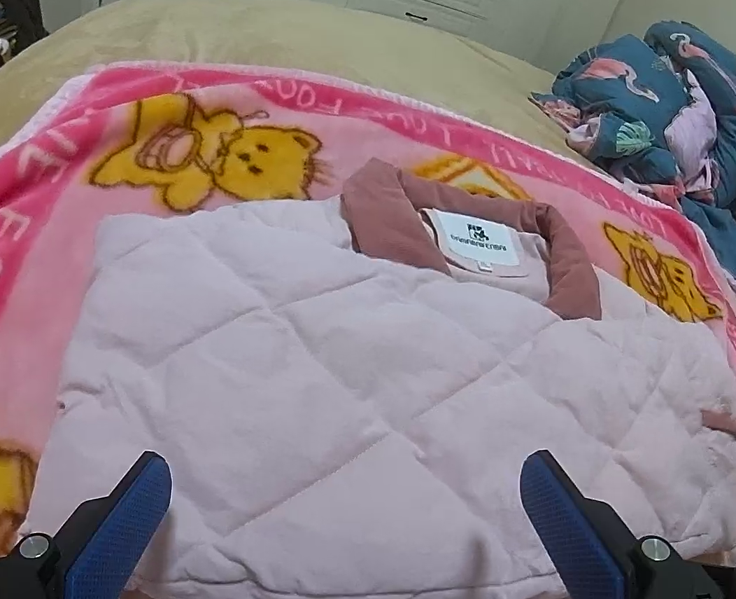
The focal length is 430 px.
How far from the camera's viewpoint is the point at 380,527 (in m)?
0.13

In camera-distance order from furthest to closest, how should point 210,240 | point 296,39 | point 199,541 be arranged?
point 296,39 → point 210,240 → point 199,541

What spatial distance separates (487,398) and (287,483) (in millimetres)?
94

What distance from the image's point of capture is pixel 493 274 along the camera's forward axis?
13.36 inches

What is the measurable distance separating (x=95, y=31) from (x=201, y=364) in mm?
933

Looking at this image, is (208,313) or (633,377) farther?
(633,377)

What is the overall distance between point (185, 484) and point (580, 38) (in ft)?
9.93

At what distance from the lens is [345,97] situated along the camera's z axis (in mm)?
532

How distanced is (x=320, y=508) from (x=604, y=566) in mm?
94

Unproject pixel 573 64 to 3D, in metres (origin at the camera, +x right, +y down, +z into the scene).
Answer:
(0.687, -0.791, 1.166)

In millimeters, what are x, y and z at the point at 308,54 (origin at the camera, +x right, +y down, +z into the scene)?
(-106, -468, 721)

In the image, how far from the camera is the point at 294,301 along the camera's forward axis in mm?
191

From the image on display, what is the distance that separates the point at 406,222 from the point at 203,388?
0.20m

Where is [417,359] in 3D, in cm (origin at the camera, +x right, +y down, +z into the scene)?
(2.1, 2.5, 18.3)

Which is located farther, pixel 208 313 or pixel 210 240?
pixel 210 240

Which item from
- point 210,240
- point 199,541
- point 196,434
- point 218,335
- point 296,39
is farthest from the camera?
point 296,39

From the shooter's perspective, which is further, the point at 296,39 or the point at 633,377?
the point at 296,39

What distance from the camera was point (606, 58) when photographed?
0.87 meters

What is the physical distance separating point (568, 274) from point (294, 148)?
11.30 inches

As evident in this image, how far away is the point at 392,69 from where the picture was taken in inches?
30.61

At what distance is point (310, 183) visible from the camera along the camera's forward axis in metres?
0.39

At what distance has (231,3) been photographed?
0.99 metres

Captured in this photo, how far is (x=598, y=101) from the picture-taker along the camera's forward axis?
2.611 feet
